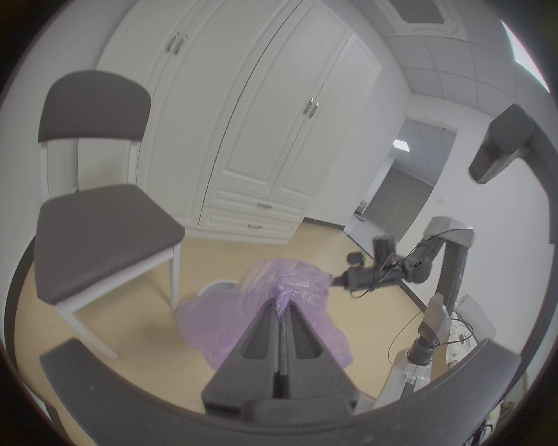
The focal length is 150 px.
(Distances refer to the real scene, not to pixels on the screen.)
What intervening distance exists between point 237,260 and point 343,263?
47.57 inches

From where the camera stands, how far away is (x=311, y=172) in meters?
1.046

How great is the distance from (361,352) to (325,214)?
185.9 centimetres

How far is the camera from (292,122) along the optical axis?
78.1 cm

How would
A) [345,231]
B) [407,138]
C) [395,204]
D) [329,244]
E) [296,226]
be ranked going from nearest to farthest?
[296,226] → [329,244] → [345,231] → [407,138] → [395,204]

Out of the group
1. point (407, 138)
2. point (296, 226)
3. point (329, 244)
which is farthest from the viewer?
point (407, 138)

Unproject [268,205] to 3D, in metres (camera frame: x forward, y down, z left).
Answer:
(1.057, -0.132, 0.065)

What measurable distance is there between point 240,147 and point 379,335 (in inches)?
62.01

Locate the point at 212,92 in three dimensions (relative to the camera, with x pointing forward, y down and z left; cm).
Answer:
(53.3, -62.0, 31.3)

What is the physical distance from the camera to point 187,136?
0.606 m

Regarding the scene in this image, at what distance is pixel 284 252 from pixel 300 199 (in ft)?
1.560

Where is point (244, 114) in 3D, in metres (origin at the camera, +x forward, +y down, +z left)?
(0.660, -0.561, 0.171)

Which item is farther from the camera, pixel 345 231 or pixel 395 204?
pixel 395 204

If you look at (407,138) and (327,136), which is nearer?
(327,136)

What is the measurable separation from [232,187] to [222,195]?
78 millimetres

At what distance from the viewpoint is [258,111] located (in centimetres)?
67.6

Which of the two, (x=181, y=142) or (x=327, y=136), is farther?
(x=327, y=136)

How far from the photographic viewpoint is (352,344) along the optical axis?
709 mm

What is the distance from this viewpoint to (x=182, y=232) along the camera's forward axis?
1.188 ft

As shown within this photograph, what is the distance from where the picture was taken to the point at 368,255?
7.302 feet

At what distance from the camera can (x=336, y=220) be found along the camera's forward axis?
8.149ft

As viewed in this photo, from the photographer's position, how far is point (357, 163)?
1.916 metres

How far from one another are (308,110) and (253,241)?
1.011m
